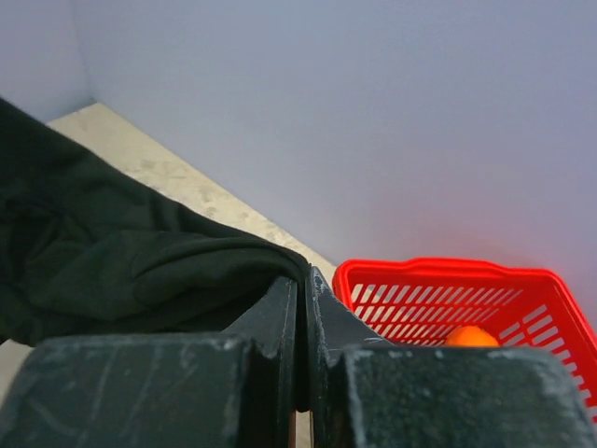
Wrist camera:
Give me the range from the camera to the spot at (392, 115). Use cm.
The camera is 48.2cm from the spot at (392, 115).
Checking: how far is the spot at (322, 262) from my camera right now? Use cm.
Around 70.8cm.
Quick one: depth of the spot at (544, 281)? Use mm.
About 483mm from the camera.
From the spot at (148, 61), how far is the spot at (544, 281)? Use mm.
Best guess: 739mm.
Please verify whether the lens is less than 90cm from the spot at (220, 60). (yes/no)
Yes.
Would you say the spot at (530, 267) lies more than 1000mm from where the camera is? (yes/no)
No.
